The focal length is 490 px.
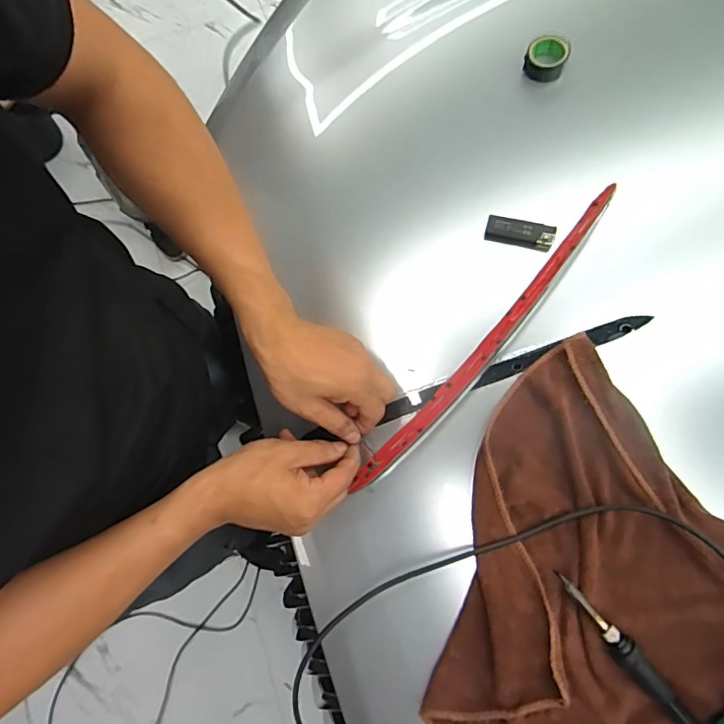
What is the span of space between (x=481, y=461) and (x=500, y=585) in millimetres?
107

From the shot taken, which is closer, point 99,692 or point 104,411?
point 104,411

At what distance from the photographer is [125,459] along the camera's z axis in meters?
0.356

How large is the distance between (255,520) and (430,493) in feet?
1.810

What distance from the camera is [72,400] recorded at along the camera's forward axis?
1.032 ft

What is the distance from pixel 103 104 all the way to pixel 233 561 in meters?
1.231

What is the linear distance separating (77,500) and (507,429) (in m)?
0.356

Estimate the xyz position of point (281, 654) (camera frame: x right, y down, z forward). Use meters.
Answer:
(-0.208, 0.748, 1.269)

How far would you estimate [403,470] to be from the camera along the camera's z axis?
0.952 metres

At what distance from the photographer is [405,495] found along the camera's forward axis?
925 millimetres

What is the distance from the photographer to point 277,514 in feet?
1.341

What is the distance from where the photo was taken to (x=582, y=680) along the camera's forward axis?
16.24 inches

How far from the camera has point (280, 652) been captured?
50.04 inches

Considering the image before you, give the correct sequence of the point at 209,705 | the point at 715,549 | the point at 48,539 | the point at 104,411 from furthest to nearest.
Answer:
1. the point at 209,705
2. the point at 715,549
3. the point at 104,411
4. the point at 48,539

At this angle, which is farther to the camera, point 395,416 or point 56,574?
point 395,416

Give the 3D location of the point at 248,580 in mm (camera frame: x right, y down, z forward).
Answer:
(-310, 595, 1344)

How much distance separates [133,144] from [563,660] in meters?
0.528

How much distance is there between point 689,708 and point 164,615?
1.265m

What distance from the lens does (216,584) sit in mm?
1298

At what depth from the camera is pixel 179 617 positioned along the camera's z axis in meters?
1.298

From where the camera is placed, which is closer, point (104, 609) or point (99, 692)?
point (104, 609)

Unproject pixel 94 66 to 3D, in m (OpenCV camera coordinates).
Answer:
(-0.178, -0.197, 0.313)

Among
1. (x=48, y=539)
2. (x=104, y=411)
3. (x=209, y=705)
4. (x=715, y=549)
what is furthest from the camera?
(x=209, y=705)
